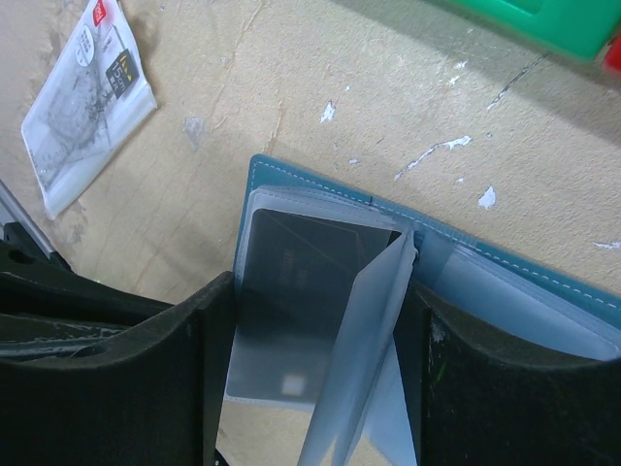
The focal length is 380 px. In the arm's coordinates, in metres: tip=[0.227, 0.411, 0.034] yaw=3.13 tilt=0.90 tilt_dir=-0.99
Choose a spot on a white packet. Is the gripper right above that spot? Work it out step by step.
White packet: pixel (95, 96)
Where the gripper would land: (314, 278)
Error right in the image ~ -0.177 m
Error up in the image ~ 0.088 m
Image right, in the arm's axes = (cos(yaw), sin(yaw)) = (cos(3.13), sin(3.13)) = (-1.000, 0.012)
Image up, in the arm's axes = (-sin(yaw), cos(yaw)) = (-0.012, -1.000)
Move = error right * image right + error up * image up = -0.177 * (-1.000, 0.012) + 0.088 * (-0.012, -1.000) = (0.176, -0.090) m
Goal = tip + move = (0.227, 0.411) + (0.176, -0.090) = (0.403, 0.321) m
Distance to move = sqrt(0.176**2 + (-0.090)**2) = 0.198 m
Lined up (within 0.02 m)? 0.198 >= 0.02, so no
